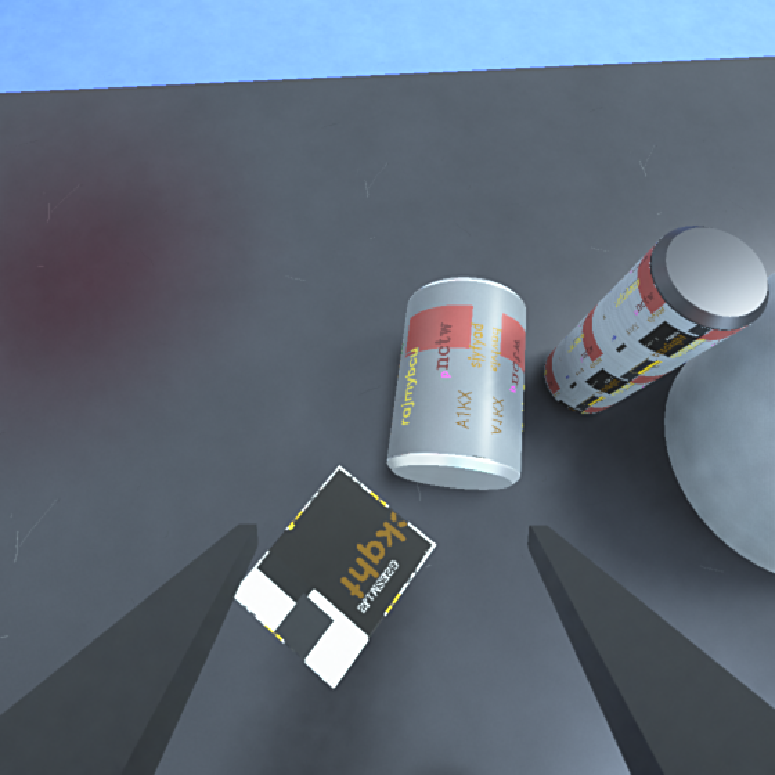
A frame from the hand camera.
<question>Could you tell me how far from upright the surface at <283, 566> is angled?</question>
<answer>About 90°.</answer>
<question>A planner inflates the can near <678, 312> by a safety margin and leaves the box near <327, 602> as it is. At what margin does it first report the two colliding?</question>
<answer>About 5.4 in.</answer>
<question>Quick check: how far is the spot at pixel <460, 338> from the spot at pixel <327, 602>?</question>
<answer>About 5.7 in.</answer>
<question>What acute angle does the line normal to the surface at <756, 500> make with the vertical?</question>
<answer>About 82°.</answer>
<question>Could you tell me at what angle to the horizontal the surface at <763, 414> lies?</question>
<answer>About 84°.</answer>
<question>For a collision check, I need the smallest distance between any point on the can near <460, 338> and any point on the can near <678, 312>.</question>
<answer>About 1.0 in.</answer>
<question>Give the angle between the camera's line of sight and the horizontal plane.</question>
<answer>About 70°.</answer>
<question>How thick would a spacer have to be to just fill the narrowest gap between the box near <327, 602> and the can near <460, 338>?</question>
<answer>About 0.9 in.</answer>
